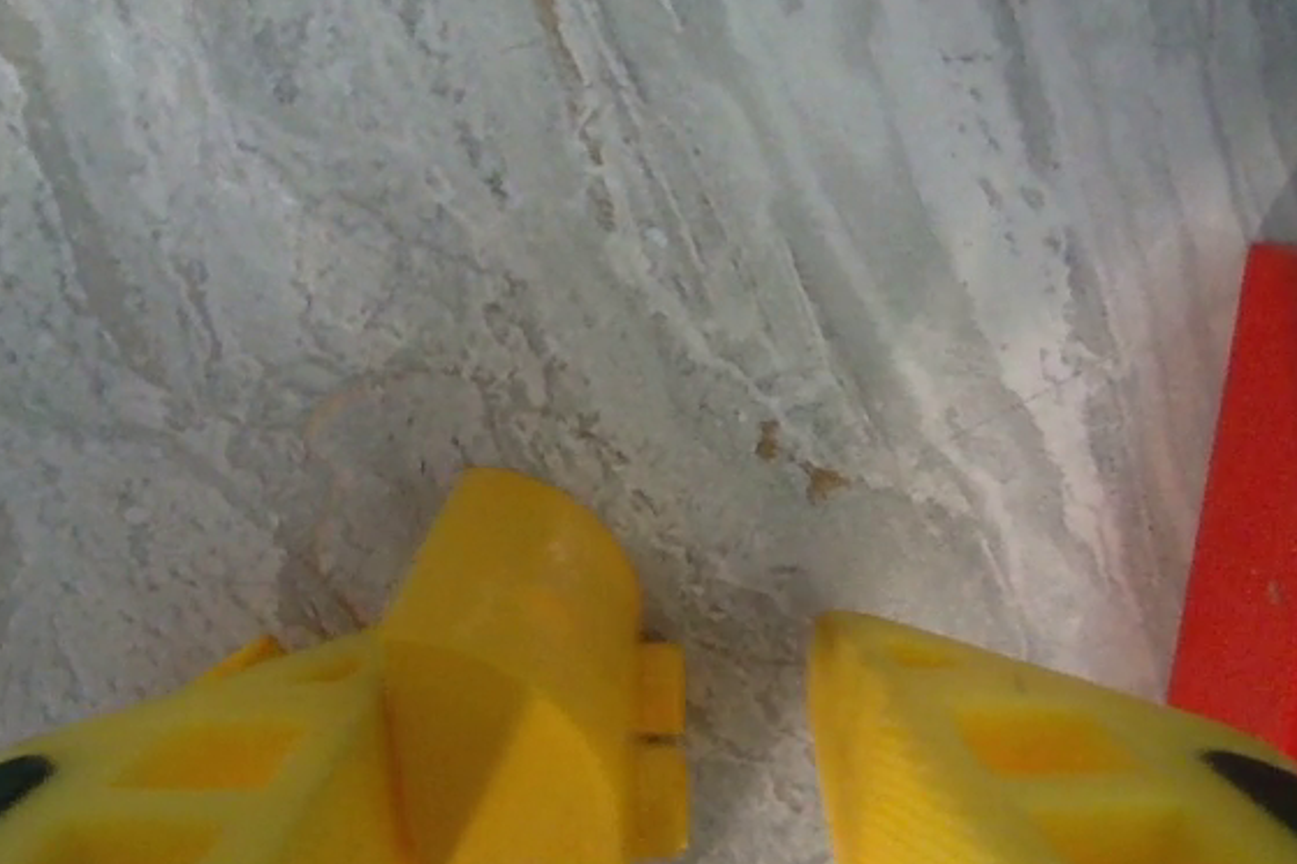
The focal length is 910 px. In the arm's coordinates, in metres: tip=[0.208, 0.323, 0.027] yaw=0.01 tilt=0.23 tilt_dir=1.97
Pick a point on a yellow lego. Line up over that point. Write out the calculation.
Yellow lego: at (531, 656)
Where the gripper would land: (624, 663)
Offset right in the picture ~ -0.007 m
Offset up in the picture ~ 0.012 m
Picture right, in the arm's axes = (cos(yaw), sin(yaw)) = (cos(0.01), sin(0.01)) = (1.000, 0.010)
Picture up, in the arm's axes = (-sin(yaw), cos(yaw)) = (-0.010, 1.000)
Move = offset right * picture right + offset up * picture up = -0.007 * (1.000, 0.010) + 0.012 * (-0.010, 1.000) = (-0.007, 0.012) m
New position = tip + move = (0.208, 0.323) + (-0.007, 0.012) = (0.201, 0.335) m
Distance to move = sqrt((-0.007)**2 + 0.012**2) = 0.014 m
Lined up to begin with (within 0.02 m)? 0.014 < 0.02, so yes
